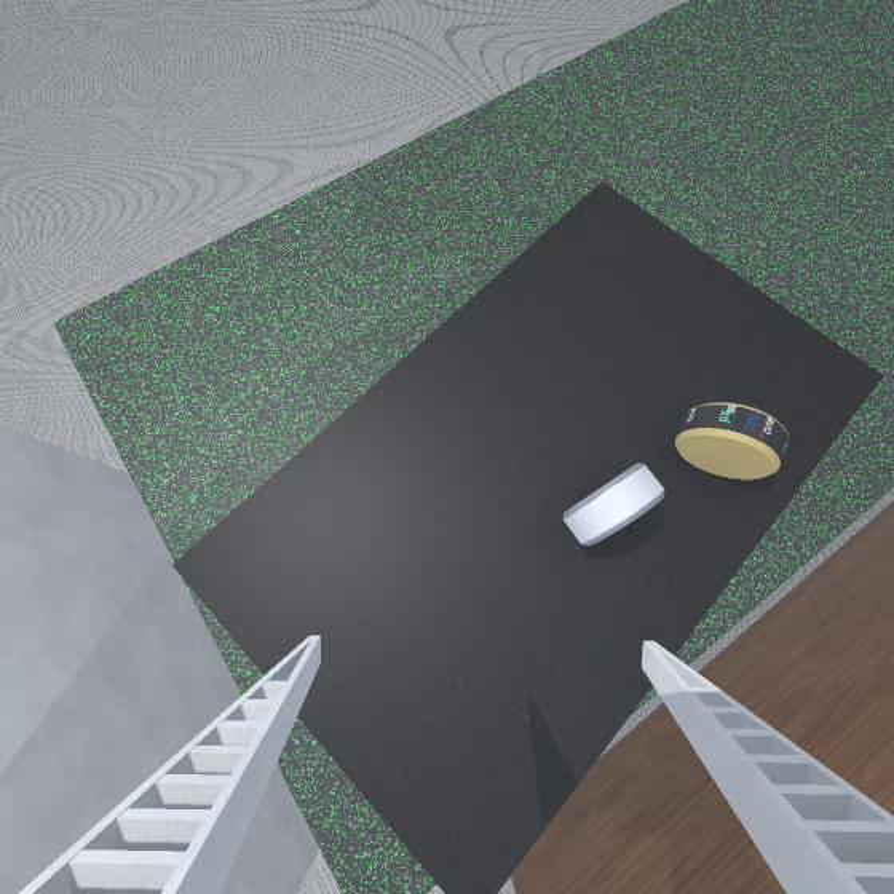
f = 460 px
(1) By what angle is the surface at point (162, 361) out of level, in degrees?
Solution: 0 degrees
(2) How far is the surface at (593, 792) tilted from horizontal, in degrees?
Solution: 90 degrees
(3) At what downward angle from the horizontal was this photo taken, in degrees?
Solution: 72 degrees
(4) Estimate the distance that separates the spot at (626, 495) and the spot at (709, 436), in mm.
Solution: 104 mm
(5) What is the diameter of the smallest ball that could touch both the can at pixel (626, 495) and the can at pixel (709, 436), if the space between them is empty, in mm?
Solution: 51 mm
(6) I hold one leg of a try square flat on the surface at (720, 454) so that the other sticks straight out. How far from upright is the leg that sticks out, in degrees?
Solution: 90 degrees
